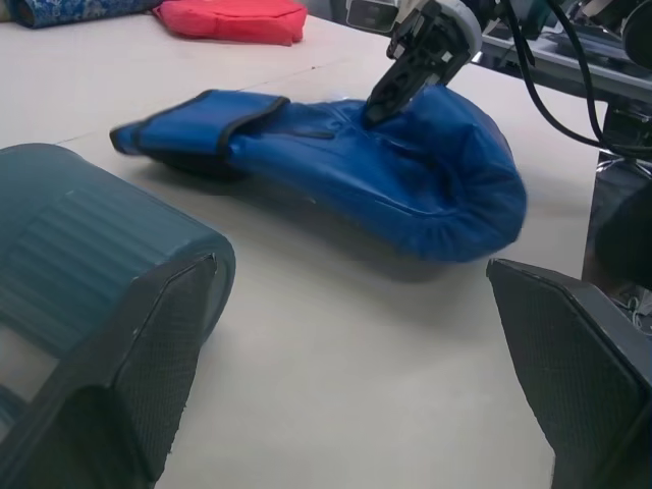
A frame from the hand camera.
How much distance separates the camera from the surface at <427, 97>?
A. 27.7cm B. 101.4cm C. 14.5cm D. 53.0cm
A.
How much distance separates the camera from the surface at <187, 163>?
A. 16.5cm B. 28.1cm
B.
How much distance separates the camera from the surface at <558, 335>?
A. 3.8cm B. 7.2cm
B.
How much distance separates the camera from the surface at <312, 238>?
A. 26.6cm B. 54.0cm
A.
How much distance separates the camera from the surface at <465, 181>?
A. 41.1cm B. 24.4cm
B.
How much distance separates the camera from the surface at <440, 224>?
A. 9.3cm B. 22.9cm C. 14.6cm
B.
